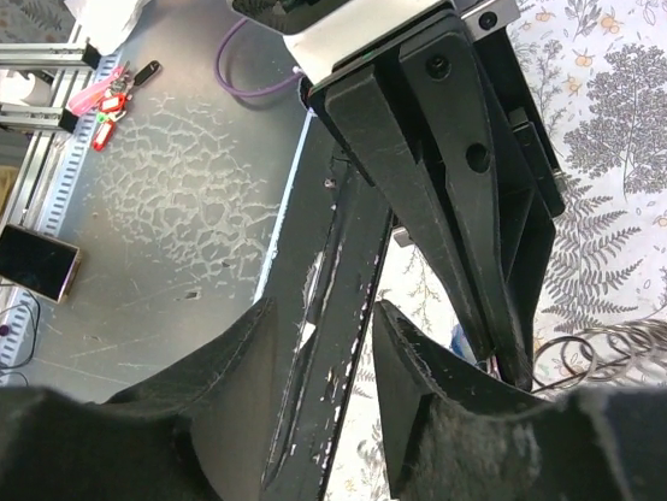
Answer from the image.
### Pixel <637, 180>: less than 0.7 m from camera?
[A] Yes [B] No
[A] Yes

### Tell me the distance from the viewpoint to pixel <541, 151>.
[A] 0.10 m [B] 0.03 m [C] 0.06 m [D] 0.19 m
[D] 0.19 m

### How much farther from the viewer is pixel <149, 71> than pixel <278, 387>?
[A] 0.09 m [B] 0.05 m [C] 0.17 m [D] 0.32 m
[C] 0.17 m

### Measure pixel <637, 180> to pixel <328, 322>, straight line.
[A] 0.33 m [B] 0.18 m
[A] 0.33 m

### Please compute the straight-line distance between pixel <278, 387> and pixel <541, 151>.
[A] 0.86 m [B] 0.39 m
[B] 0.39 m

